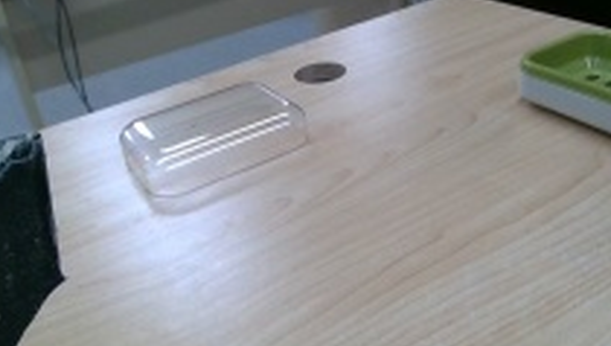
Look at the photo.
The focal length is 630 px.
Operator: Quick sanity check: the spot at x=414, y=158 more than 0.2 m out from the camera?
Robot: yep
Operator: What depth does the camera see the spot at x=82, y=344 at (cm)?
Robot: about 33.8 cm
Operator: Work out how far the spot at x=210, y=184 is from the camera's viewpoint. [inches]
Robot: about 18.0 in
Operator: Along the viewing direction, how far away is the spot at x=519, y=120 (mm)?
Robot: about 470 mm
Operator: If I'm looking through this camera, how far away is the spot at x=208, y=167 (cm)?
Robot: about 47.2 cm
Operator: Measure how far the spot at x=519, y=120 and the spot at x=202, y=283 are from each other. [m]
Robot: about 0.263 m
